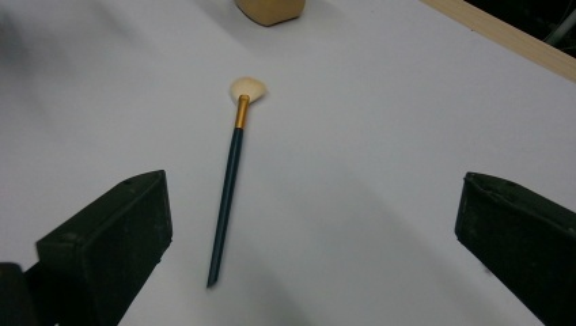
Query: Find the distance between the spot at <48, 25> and the camera. (Unit: m) No need to be exact.
Result: 0.27 metres
Query: Guess how far the spot at <141, 230> is from the lens. (Unit: m) No need to be exact.
Result: 0.07 metres
Query: the depth at the spot at <461, 22>? (Unit: m) No need to be exact.
Result: 0.37 metres
Query: Is the spot at <114, 211> further away from the camera than the spot at <531, 174>? Reply YES or NO.
Result: NO
